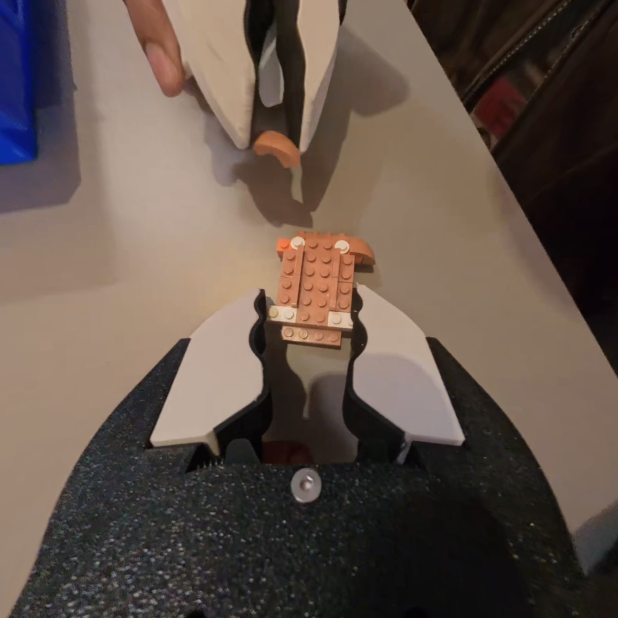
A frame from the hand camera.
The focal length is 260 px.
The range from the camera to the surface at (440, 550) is 0.042 m.
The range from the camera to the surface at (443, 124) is 0.180 m.
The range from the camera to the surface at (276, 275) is 0.157 m.
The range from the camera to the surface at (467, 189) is 0.173 m.
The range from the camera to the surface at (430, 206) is 0.170 m.
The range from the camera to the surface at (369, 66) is 0.184 m.
